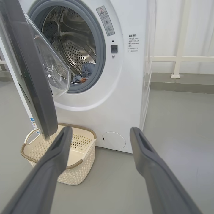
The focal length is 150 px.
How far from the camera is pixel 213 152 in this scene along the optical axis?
62.8cm

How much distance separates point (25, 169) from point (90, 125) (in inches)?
13.67

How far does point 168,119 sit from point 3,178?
86.6cm

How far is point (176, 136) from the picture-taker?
28.62 inches

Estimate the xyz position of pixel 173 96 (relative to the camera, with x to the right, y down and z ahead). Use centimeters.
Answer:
(48.0, -7.9, 109.9)

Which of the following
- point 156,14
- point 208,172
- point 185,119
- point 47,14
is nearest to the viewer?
point 47,14

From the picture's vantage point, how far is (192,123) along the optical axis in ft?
2.649

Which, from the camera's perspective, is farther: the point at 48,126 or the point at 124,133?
the point at 124,133

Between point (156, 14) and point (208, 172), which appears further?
point (156, 14)

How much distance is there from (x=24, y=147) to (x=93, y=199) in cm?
32.0

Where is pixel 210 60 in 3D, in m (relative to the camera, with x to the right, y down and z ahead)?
(0.705, -0.317, 1.033)

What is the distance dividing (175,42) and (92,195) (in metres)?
1.075

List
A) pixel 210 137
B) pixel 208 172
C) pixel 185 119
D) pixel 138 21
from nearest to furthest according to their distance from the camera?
pixel 138 21 → pixel 208 172 → pixel 210 137 → pixel 185 119

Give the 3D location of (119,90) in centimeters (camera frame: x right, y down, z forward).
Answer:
(4.1, -5.4, 49.1)

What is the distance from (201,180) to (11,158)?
805 mm

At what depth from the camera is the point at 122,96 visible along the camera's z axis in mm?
498

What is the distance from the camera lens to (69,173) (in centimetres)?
46.3

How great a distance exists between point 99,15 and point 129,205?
1.908 ft

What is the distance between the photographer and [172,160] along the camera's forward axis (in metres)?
0.609

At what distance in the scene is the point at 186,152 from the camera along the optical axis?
638mm

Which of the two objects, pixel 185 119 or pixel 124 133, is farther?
pixel 185 119

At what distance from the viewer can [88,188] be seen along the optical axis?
521mm

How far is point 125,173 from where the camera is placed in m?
0.565
